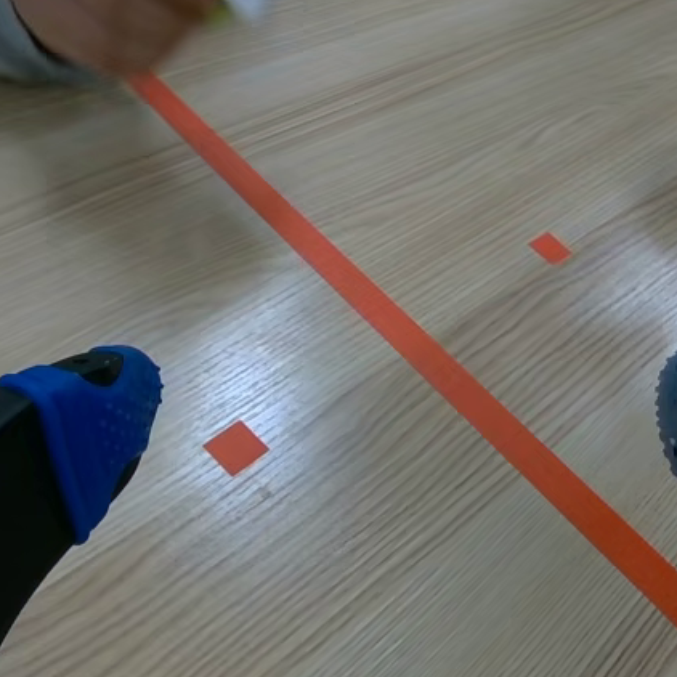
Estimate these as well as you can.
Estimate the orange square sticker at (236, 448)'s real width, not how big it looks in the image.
1.9 centimetres
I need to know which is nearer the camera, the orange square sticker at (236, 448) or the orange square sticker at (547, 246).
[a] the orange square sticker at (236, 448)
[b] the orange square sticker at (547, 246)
a
